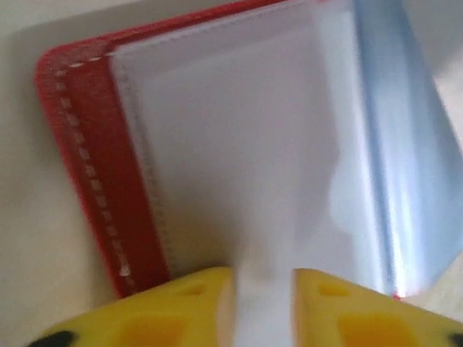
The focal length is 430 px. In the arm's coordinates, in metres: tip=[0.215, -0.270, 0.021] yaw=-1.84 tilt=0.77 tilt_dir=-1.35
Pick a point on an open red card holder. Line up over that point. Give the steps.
Open red card holder: pixel (78, 163)
Where the gripper would land: (247, 282)
Error right in the image ≈ -0.034 m
Error up in the image ≈ 0.031 m
Image right, in the arm's axes = (cos(yaw), sin(yaw)) = (cos(-1.84), sin(-1.84)) = (-0.266, -0.964)
Image up, in the arm's axes = (-sin(yaw), cos(yaw)) = (0.964, -0.266)
Move = error right × image right + error up × image up = -0.034 × (-0.266, -0.964) + 0.031 × (0.964, -0.266) = (0.039, 0.025) m
Goal = tip + move = (0.215, -0.270) + (0.039, 0.025) = (0.254, -0.245) m
Length of the move = √(0.039² + 0.025²) = 0.046 m
Lined up before moving (within 0.02 m)? 0.046 ≥ 0.02, so no
